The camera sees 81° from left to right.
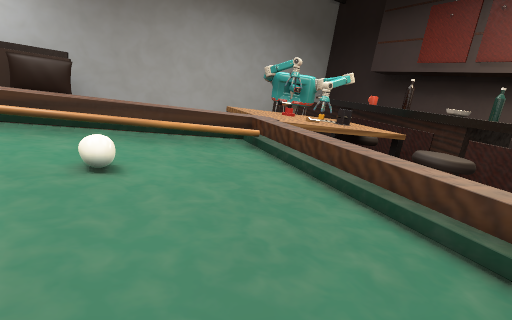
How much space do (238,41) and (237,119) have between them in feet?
16.573

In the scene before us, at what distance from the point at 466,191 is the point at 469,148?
7.543 ft

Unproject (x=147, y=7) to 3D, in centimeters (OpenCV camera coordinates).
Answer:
(-180.3, -253.4, 497.9)

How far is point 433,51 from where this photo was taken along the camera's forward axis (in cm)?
416.3

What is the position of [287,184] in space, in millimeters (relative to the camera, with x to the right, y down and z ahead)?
(72, 56, 684)

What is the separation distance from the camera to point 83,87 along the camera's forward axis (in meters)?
4.891

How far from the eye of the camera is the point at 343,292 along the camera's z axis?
0.322 meters

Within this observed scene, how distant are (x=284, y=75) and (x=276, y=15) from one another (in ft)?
11.832

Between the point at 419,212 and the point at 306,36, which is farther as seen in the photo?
the point at 306,36

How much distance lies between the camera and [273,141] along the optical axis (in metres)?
1.042

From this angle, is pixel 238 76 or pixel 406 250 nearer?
pixel 406 250

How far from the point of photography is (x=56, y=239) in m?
0.338

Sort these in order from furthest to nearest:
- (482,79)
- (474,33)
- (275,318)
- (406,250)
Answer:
1. (482,79)
2. (474,33)
3. (406,250)
4. (275,318)

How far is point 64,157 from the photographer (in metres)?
0.631

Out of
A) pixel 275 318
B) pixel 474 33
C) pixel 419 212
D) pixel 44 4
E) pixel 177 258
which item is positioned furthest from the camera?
pixel 44 4

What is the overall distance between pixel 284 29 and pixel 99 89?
3.696 metres

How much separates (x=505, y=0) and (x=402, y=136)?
262.4 centimetres

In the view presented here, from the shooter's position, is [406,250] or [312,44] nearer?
[406,250]

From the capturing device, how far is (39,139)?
2.428 ft

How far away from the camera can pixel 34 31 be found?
4.440m

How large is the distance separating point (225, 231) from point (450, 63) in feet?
15.194

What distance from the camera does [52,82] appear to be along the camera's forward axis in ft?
12.421

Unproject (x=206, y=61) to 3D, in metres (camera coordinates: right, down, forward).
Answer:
(-0.929, -1.848, 5.621)
